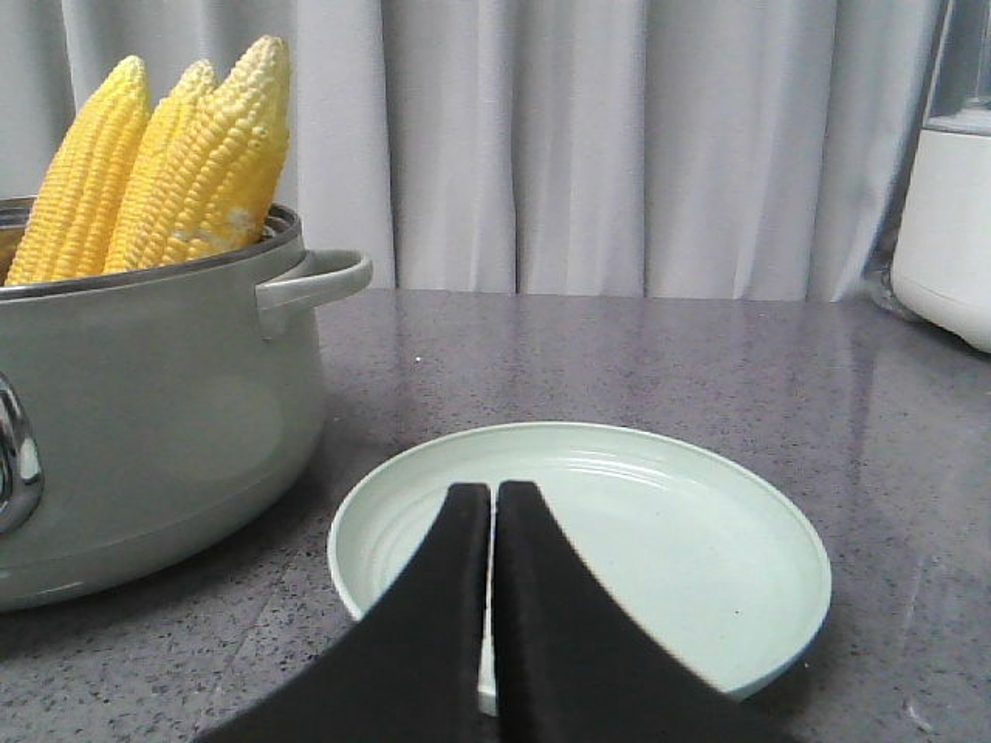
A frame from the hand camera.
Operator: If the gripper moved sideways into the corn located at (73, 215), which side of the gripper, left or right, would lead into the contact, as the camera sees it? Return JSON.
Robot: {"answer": "left"}
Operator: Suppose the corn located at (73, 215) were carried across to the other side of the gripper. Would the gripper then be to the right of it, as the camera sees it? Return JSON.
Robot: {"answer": "no"}
